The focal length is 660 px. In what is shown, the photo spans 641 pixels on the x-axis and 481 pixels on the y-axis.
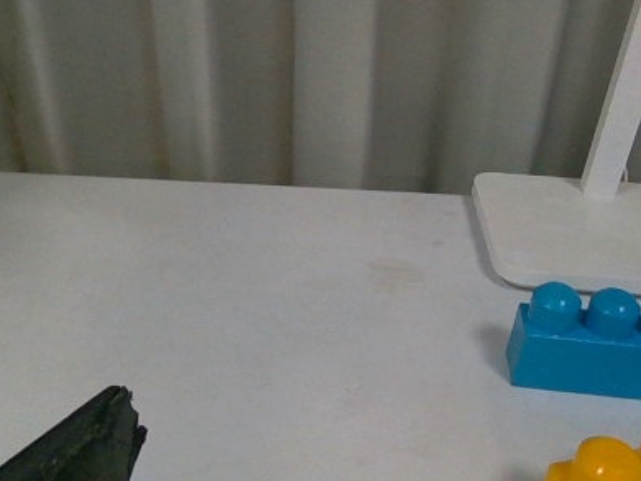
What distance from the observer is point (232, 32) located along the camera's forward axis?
594 mm

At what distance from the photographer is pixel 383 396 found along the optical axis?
1.177 ft

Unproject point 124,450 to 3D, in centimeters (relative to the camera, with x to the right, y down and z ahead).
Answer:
(-2.8, 3.0, 9.3)

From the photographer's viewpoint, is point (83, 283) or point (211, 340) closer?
point (211, 340)

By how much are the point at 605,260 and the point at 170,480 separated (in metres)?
0.334

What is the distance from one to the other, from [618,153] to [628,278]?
0.137 metres

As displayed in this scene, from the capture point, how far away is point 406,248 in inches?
19.80

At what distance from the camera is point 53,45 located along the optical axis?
58.9 centimetres

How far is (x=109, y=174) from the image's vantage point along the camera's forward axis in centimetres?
67.0

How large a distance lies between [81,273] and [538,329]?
12.02 inches

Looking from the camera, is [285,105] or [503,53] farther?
[285,105]

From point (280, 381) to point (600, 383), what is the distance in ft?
0.590

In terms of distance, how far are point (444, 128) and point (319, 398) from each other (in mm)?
373

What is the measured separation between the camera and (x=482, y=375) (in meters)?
0.376

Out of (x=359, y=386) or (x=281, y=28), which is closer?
(x=359, y=386)

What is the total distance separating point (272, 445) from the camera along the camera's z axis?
0.324 metres

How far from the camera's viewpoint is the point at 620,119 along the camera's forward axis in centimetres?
52.3

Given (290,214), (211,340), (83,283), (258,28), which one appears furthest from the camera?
(258,28)

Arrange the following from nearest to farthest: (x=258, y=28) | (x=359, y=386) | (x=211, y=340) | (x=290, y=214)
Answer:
(x=359, y=386) < (x=211, y=340) < (x=290, y=214) < (x=258, y=28)

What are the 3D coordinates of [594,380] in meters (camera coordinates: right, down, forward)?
(0.153, 0.078, 0.357)

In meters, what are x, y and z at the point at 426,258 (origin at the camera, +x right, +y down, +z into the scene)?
(0.080, 0.014, 0.491)

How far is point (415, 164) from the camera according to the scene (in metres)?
0.669

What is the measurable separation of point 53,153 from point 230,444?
1.357 ft
